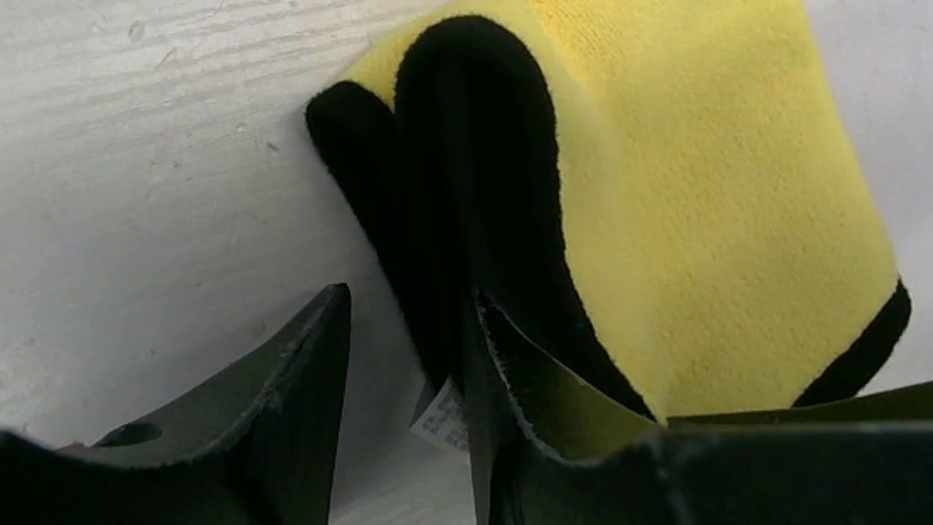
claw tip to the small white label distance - 4 centimetres
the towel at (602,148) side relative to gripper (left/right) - right
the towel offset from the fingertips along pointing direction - 4 centimetres
